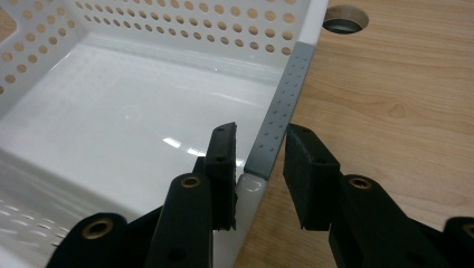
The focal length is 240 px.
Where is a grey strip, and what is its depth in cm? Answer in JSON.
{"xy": [264, 153], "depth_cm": 9.4}
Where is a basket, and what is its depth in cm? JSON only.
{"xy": [131, 73], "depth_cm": 25.6}
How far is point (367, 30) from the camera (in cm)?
24.3
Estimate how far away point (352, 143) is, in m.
0.185
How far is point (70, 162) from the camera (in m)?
0.208
